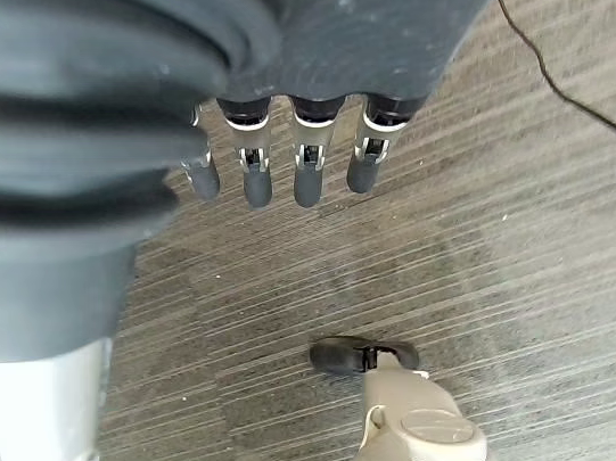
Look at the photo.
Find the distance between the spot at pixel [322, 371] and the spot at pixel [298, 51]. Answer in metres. Measured point to point, the spot at pixel [322, 371] and the spot at pixel [298, 51] are 0.615 metres apart.
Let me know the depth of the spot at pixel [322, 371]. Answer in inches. Seen from the camera, the spot at pixel [322, 371] lies at a depth of 24.5 inches.
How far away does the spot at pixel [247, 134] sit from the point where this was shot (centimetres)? In camera coordinates, the spot at pixel [247, 134] has a depth of 14.7 centimetres.
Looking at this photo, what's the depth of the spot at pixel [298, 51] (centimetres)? Measured from the camera, the spot at pixel [298, 51] is 7.8 centimetres away.
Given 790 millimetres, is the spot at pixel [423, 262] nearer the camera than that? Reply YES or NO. YES
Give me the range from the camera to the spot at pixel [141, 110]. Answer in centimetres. Along the camera's viewing axis, the spot at pixel [141, 110] is 5.4 centimetres out.
